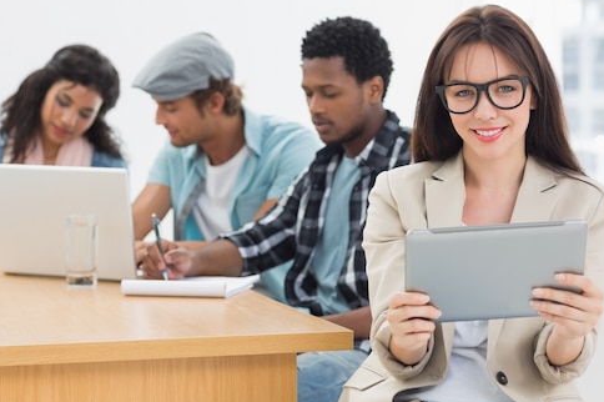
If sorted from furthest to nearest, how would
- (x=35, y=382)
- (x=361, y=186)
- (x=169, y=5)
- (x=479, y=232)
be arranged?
(x=169, y=5) → (x=361, y=186) → (x=35, y=382) → (x=479, y=232)

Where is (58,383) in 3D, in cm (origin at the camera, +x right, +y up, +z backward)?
(-43, -32, -196)

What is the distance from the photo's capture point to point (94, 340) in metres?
1.95

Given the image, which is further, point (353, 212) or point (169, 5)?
point (169, 5)

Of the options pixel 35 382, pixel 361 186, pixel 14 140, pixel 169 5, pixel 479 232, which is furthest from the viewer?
pixel 169 5

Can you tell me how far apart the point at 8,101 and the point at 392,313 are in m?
2.45

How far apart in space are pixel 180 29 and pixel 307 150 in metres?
1.57

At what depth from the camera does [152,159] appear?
483 centimetres

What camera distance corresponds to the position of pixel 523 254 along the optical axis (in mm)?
1659

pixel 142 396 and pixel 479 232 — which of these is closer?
pixel 479 232

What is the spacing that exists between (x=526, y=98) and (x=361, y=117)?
892 mm

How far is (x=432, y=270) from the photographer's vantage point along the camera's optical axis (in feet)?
5.49

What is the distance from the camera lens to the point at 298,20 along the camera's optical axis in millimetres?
5045

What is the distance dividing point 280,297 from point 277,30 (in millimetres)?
2003

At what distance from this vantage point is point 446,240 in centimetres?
165

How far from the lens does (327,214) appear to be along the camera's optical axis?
2.81 m

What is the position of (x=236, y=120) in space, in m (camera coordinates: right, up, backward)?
(-0.21, 0.26, -3.54)

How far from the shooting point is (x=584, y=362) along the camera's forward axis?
5.95ft

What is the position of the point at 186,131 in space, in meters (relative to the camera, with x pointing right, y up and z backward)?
(-0.37, 0.22, -3.50)

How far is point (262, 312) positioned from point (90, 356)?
0.43 meters

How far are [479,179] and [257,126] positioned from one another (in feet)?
5.20

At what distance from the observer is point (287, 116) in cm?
508

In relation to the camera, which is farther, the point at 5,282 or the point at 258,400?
the point at 5,282
